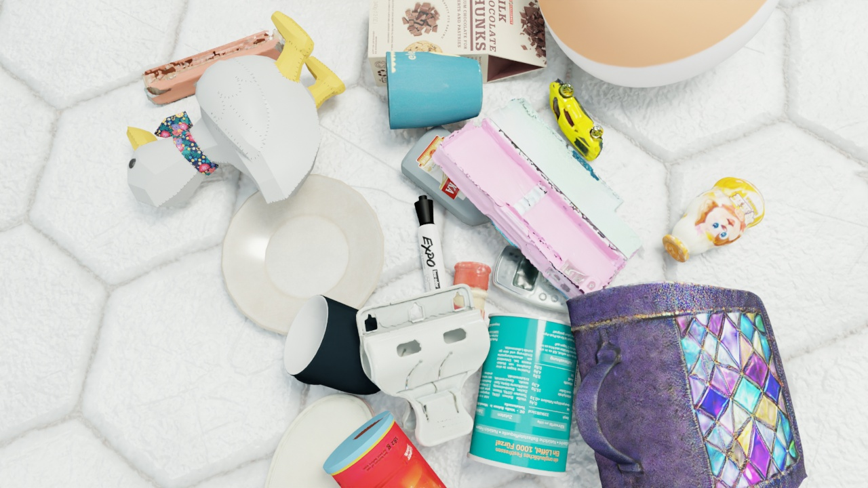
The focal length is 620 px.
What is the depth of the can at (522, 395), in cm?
63.2
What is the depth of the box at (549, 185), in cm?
68.7
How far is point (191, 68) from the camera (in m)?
0.752
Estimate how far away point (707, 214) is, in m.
0.648
